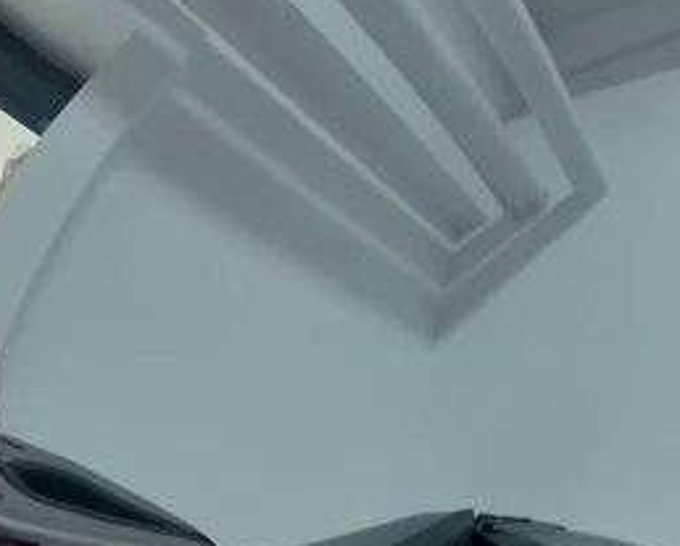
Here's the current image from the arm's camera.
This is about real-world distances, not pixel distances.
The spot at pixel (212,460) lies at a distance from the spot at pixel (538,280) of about 90.2 cm.
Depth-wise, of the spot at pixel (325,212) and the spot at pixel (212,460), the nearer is the spot at pixel (212,460).
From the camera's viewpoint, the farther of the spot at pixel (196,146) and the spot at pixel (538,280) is the spot at pixel (538,280).
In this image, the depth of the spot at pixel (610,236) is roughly 88.4 cm.
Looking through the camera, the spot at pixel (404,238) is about 121.1 cm away.
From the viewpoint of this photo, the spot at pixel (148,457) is 66.0 cm away.
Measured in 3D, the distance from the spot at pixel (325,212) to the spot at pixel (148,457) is 67.0 cm.
